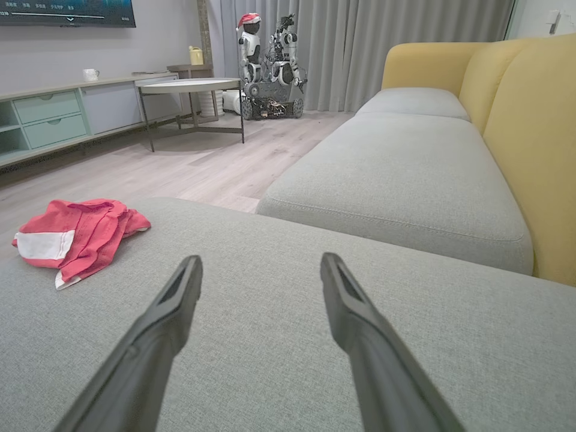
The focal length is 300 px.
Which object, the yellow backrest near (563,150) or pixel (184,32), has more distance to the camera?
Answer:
pixel (184,32)
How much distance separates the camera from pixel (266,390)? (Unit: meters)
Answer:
0.234 meters
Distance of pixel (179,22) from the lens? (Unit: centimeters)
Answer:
303.6 centimeters
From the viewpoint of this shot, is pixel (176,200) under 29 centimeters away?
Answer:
no
